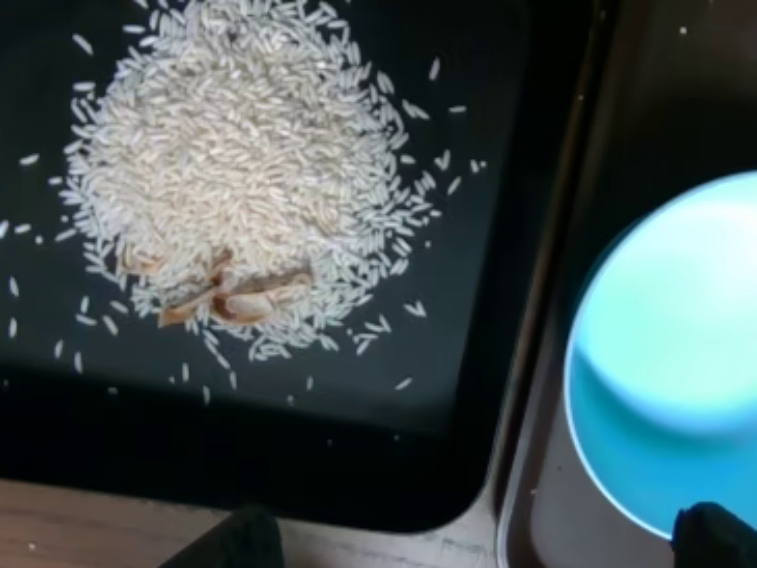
<question>How deep is the blue bowl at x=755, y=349 relative to the fingertips, in the gripper's pointing direction? In centimeters, please. Answer in a sentence.</question>
<answer>The along-axis distance from the fingertips to the blue bowl works out to 14.6 cm.</answer>
<question>How far should you strafe to line up with the blue bowl? In centimeters, please. Answer in a sentence.</question>
<answer>To line the gripper up with the blue bowl, it needs to move 10.5 cm right.</answer>
